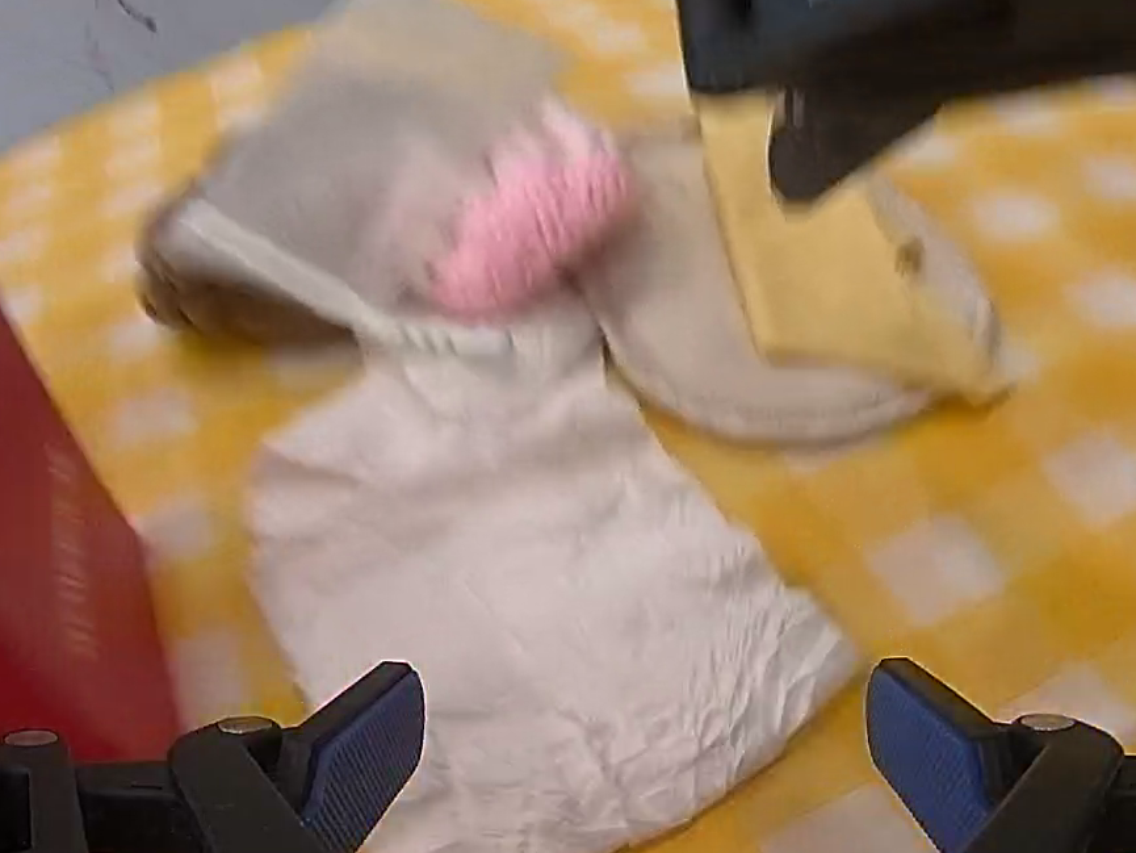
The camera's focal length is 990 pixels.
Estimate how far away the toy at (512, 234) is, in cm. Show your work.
Actual span ≈ 7.3 cm
Endpoints: (441, 306), (611, 136)
Apparent span = √((611 − 441)² + (306 − 136)²) = 240 px
Depth = focal length × actual span / apparent span = 990 × 7.3 / 240 = 30.1 cm
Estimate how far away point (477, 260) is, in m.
0.279
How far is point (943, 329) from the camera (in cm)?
28.9
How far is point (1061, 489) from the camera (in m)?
0.256
